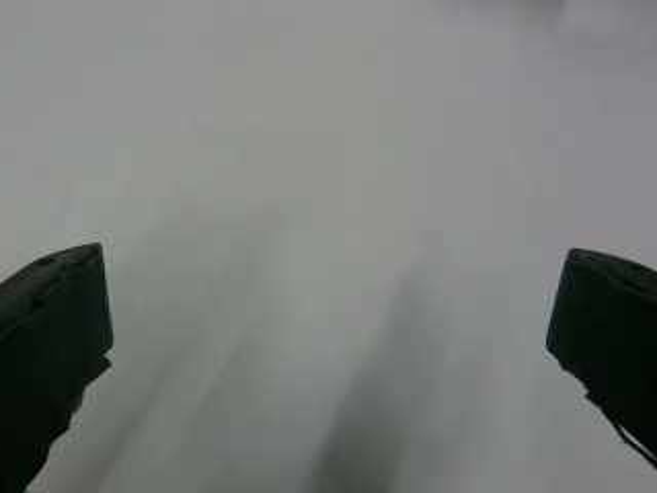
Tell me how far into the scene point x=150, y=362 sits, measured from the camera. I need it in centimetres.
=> About 13.1 centimeters.
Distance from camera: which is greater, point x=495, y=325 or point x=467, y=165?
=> Point x=467, y=165.
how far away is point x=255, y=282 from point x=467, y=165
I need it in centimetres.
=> About 10.6 centimeters.
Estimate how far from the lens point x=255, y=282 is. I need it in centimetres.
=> About 15.0 centimeters.
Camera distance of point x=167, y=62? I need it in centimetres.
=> About 19.4 centimeters.
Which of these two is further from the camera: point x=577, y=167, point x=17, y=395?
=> Point x=577, y=167.
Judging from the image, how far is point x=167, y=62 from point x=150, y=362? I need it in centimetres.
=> About 13.6 centimeters.
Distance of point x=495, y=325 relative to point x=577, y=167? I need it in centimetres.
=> About 9.4 centimeters.
